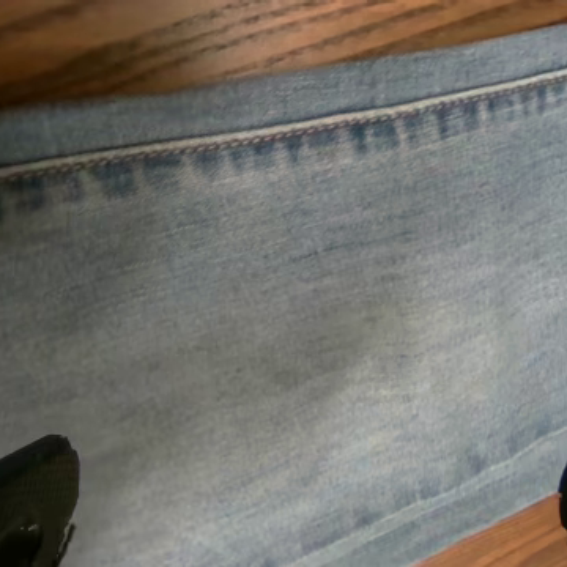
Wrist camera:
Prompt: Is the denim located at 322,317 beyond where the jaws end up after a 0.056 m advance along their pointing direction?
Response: yes

